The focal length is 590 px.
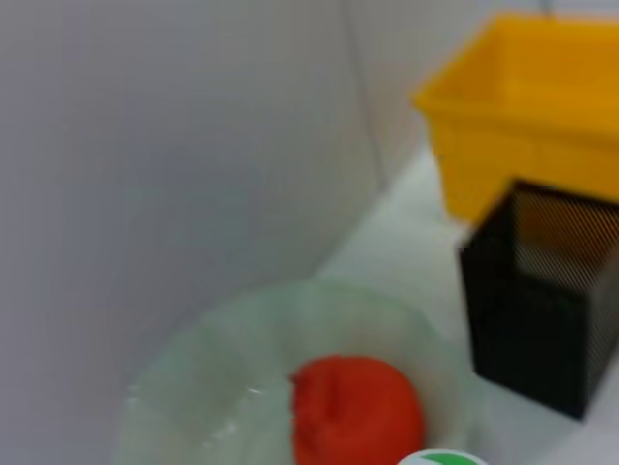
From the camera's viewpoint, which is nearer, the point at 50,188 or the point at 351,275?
the point at 50,188

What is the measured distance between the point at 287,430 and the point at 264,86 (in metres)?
0.232

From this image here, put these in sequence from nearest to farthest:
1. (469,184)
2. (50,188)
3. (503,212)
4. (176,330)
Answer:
(50,188) < (503,212) < (176,330) < (469,184)

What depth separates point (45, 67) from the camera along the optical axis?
0.953 feet

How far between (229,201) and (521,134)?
0.667 ft

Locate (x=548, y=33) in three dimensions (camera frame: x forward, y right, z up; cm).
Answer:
(47.0, 19.4, 15.9)

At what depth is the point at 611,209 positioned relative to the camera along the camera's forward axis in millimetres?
328

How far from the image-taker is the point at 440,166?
474mm

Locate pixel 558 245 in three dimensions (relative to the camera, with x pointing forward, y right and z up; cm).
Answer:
(36.8, 15.8, -0.7)

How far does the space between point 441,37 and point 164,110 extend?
0.330 m

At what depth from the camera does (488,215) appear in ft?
1.119

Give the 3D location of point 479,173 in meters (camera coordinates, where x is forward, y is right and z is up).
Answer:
(0.451, 0.134, 0.047)

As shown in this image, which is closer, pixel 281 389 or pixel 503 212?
pixel 503 212

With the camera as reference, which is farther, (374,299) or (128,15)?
(374,299)

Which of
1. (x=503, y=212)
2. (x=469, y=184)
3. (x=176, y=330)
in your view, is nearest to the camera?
(x=503, y=212)

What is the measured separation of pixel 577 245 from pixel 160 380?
0.902 feet

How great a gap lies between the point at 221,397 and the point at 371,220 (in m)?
0.219

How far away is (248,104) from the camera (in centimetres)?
39.9

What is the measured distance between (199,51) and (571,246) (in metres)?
0.255

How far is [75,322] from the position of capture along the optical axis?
34.0 cm

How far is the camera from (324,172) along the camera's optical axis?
0.482 metres

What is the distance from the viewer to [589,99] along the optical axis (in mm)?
482

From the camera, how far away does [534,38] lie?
48.1 cm
